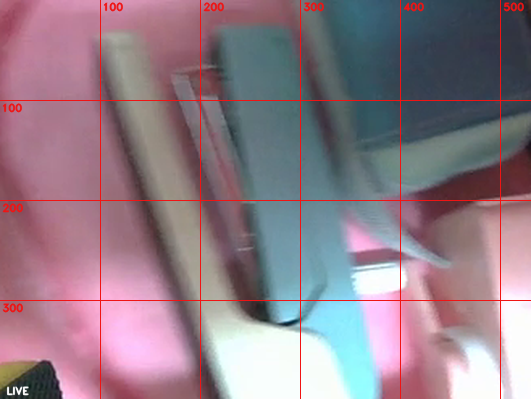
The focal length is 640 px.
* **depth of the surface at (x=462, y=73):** 19.6 centimetres.
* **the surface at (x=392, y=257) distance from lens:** 23.3 centimetres.
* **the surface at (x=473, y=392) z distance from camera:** 19.6 centimetres.
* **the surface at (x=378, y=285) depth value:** 23.0 centimetres.
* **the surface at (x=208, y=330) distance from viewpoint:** 19.5 centimetres.
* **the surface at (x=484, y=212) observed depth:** 19.7 centimetres.
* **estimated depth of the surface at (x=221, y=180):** 21.4 centimetres.
